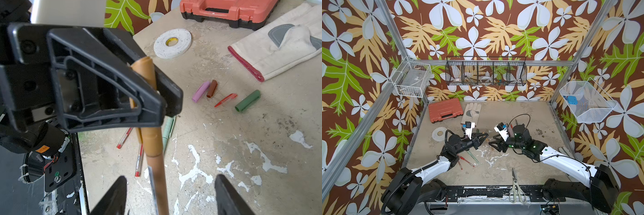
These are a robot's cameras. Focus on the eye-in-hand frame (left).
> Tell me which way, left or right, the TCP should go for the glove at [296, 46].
Right
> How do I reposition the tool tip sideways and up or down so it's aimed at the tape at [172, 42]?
Right 8 millimeters, up 6 millimeters
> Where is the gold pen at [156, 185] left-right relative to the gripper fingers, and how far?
Left 9 millimeters
